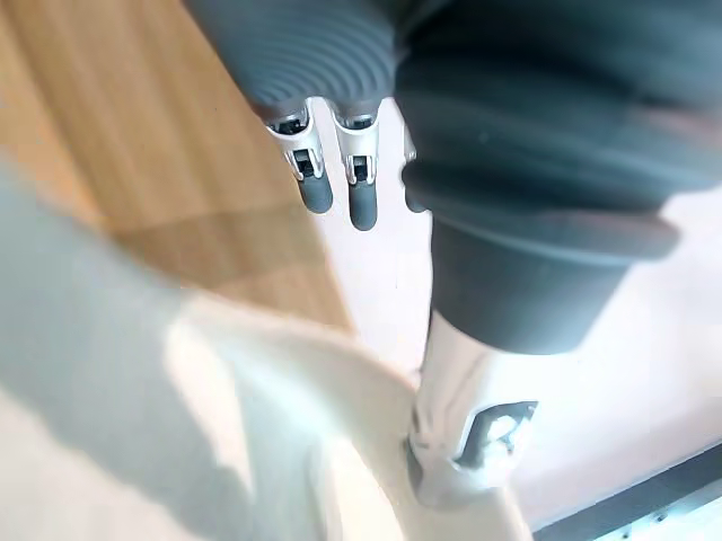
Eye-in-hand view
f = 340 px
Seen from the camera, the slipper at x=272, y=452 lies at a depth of 5.3 in.
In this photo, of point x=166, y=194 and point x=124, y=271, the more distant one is point x=166, y=194.
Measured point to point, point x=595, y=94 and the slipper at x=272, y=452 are 5.8 in apart.
